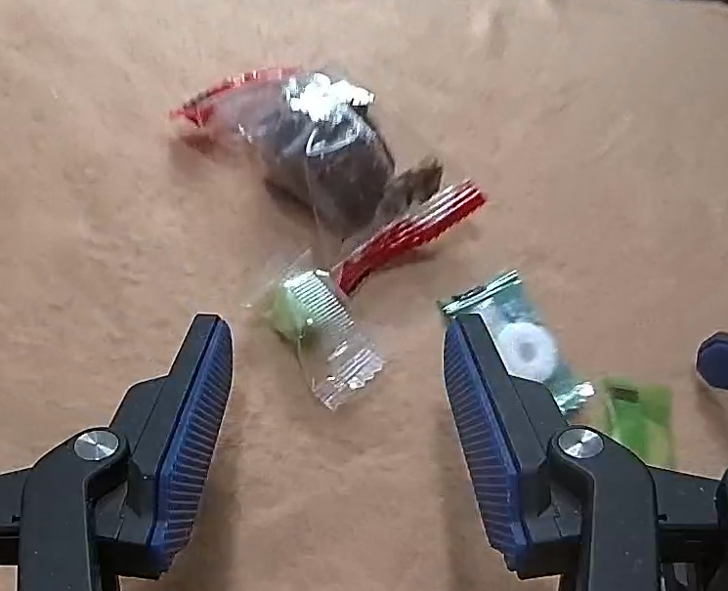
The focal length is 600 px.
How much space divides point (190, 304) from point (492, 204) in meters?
0.101

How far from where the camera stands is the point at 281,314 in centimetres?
14.7

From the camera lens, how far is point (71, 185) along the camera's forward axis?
15.6 cm

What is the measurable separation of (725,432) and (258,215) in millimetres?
161

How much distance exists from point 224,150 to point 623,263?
0.137m

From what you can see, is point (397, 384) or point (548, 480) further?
point (397, 384)

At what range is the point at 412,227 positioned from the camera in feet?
0.546

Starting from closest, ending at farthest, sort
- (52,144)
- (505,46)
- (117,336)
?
(117,336), (52,144), (505,46)

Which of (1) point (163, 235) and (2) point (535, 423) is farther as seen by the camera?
(1) point (163, 235)

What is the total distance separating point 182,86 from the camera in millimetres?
186

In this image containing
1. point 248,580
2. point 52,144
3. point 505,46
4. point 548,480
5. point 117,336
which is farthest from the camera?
point 505,46

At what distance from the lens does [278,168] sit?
15.9 cm

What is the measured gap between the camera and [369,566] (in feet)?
0.415

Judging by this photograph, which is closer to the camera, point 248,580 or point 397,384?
point 248,580

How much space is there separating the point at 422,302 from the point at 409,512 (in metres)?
0.059

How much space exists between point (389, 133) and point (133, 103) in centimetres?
8.6

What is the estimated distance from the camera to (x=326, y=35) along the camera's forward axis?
0.218 m

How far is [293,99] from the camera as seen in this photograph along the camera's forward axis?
16.0cm

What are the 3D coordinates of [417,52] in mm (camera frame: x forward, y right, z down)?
(226, 22, -97)

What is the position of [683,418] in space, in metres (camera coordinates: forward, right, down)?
(0.165, 0.097, 0.042)

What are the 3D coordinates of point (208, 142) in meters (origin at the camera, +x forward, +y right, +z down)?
(0.177, -0.048, -0.046)

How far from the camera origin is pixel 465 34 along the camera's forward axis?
24.1cm

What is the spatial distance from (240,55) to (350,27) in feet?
0.164
